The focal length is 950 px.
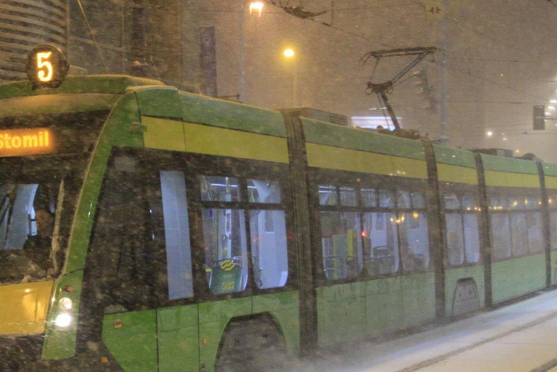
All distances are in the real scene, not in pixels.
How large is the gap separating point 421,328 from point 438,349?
272 centimetres

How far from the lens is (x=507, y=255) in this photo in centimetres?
1991

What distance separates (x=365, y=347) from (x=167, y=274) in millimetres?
6011

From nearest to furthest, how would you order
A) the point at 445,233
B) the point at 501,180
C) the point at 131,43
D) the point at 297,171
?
the point at 297,171, the point at 131,43, the point at 445,233, the point at 501,180

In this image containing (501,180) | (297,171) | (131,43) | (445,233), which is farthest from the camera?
(501,180)

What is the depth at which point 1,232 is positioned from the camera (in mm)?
8335

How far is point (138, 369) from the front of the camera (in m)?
8.21

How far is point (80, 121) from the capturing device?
836 cm

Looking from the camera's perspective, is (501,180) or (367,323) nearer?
(367,323)

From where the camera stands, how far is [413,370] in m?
11.4

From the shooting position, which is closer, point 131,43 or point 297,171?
point 297,171

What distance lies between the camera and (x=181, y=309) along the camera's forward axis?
8792 mm

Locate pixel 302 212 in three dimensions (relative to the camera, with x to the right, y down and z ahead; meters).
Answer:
(0.28, 0.32, 11.48)

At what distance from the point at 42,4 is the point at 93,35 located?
3.23 m

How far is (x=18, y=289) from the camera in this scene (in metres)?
7.86

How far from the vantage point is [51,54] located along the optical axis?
876 cm

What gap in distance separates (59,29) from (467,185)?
334 inches

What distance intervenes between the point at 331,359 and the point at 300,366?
3.05 feet

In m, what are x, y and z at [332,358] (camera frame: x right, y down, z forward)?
(0.73, 2.33, 12.89)

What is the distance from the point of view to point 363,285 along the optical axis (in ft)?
42.2

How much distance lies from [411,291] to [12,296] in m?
7.99

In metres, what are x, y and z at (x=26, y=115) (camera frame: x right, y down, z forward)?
(-2.29, -0.65, 8.51)

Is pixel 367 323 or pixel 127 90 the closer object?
pixel 127 90
